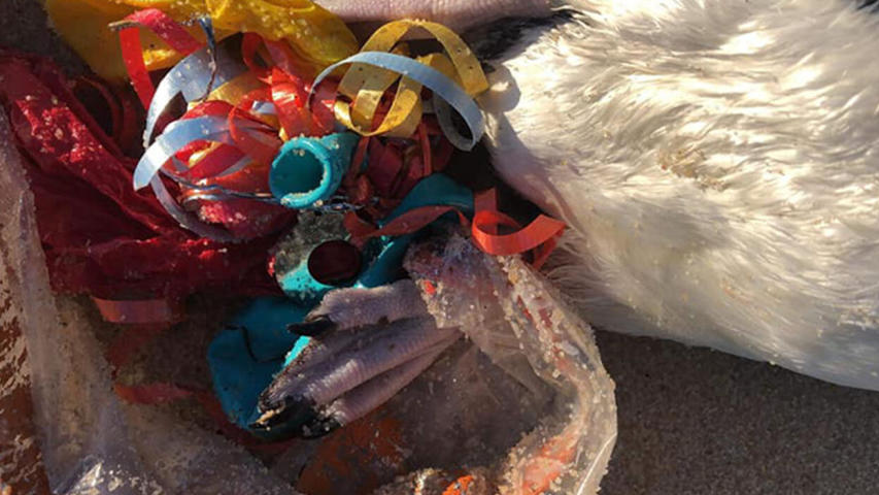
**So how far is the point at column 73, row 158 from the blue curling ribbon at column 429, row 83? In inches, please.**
4.2 in

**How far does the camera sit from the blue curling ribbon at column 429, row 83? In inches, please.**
13.9 in

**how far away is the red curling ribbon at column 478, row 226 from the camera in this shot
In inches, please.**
14.5 in

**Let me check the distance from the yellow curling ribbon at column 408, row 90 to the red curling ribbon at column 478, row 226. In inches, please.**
1.6 in

